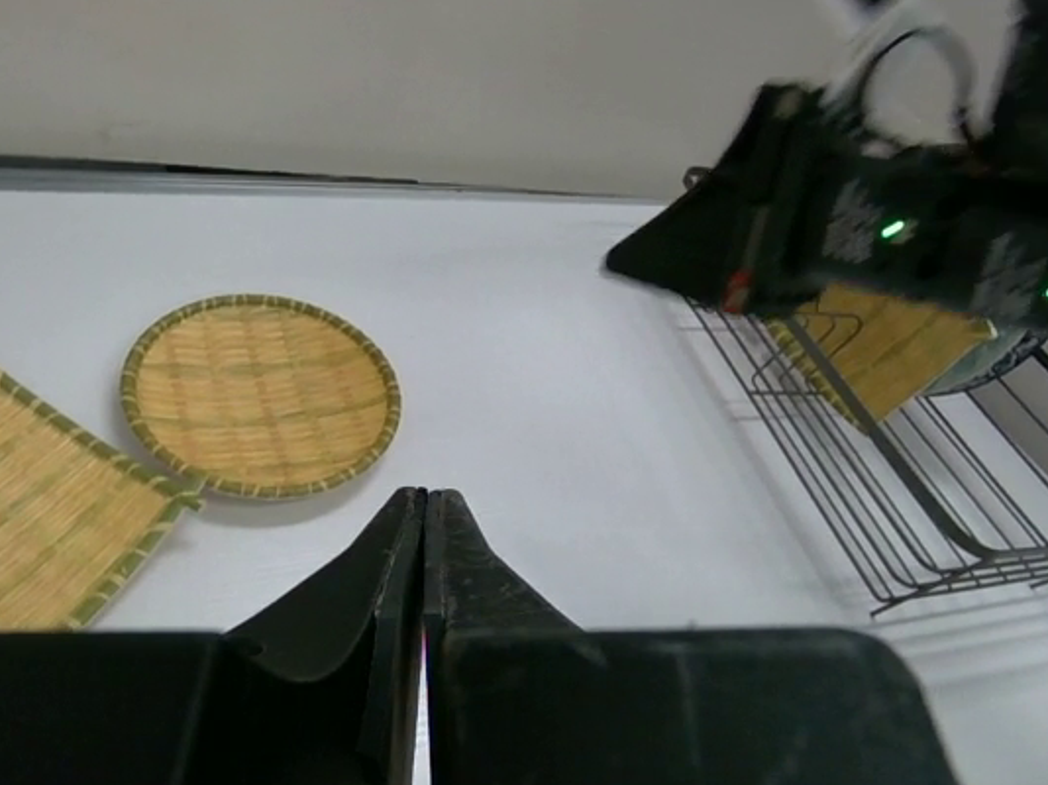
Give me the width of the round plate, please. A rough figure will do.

I'd put it at 175 mm.

